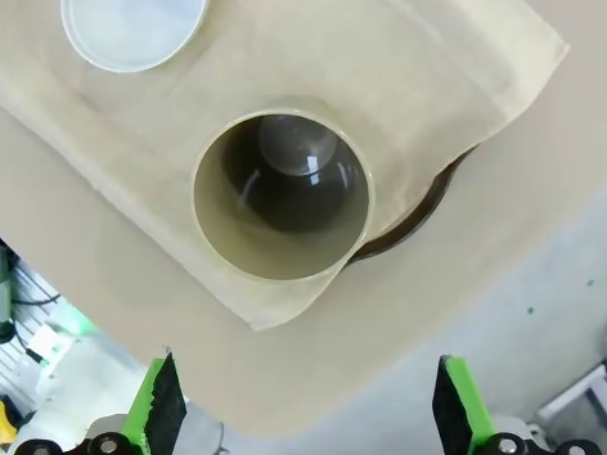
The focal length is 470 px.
1. Which object lies further away from the lens, the spot at (553, 410) or the spot at (391, 198)?
the spot at (553, 410)
2. Distance of the spot at (192, 249) from the lens? In cm, please.
41.0 centimeters
3. Need to know if the spot at (53, 8) is further from the camera than the spot at (46, 334).
nope
4. Give the 3D distance separating the spot at (192, 249) and the spot at (46, 334). In cm, please.
38.9 centimeters
5. Check whether the distance from the camera to the spot at (252, 145) exceeds 60 centimeters.
nope
6. From the camera, how far is the spot at (506, 300)? In cm, please.
143.3 centimeters
